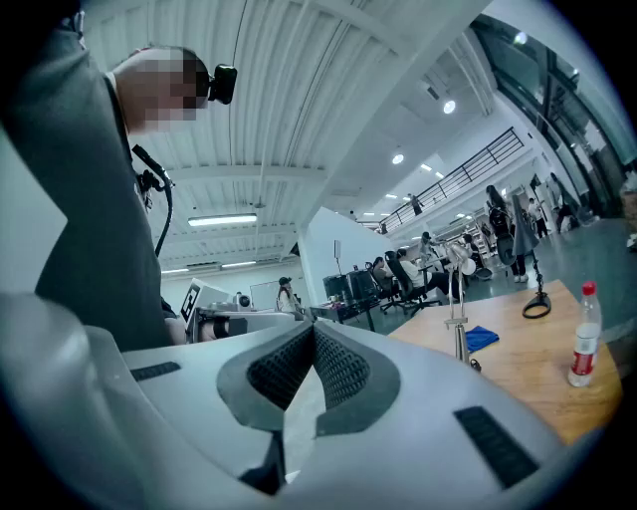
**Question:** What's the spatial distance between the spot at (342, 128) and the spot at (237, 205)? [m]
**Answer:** About 2.138 meters apart.

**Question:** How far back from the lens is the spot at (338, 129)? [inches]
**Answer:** About 61.1 inches.

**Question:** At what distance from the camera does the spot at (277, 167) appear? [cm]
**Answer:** Maybe 190.6 centimeters.

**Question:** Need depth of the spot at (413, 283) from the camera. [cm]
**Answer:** I'd estimate 210.8 centimeters.

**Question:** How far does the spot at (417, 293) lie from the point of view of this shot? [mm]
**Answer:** The camera is 2095 millimeters from the spot at (417, 293).

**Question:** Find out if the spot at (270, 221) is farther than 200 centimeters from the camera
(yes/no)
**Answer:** Yes.

